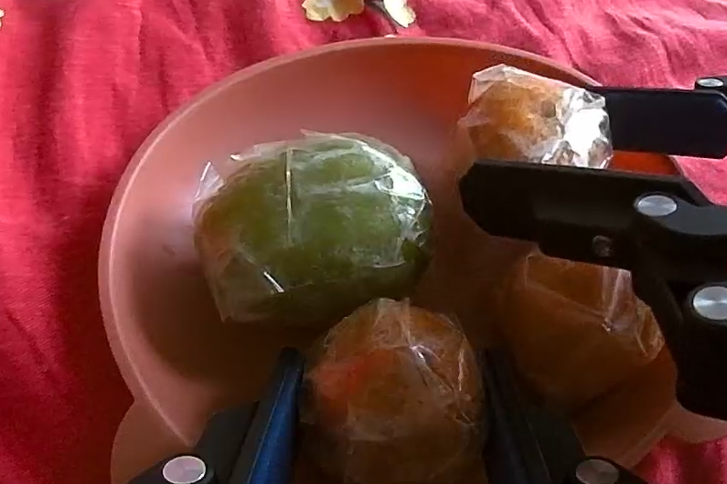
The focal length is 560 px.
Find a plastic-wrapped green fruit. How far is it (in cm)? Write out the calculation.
Position in the image: (314, 227)
Opposite edges: (195, 230), (430, 230)
Size in pixels = 430 - 195 = 235 px
Real size ~ 5.2 cm
Depth = focal length * real size / size in pixels = 560 * 5.2 / 235 = 12.4 cm
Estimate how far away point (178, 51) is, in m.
0.170
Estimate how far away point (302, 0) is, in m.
0.192
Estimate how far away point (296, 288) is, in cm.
11.3
